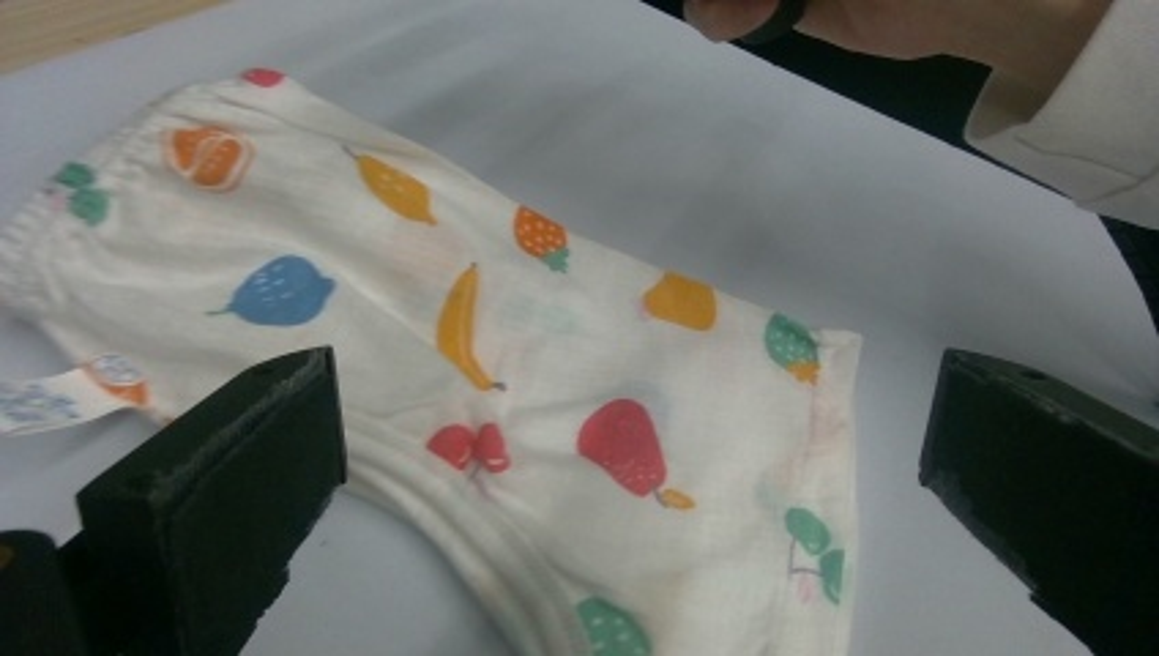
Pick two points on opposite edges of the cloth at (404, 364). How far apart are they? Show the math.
Real size ≈ 27.6 cm
Endpoints: (33, 195), (854, 569)
Apparent size = √((854 - 33)² + (569 - 195)²) = 902 px
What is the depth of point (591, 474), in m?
0.190
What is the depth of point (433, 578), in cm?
16.6
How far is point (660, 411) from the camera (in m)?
0.212
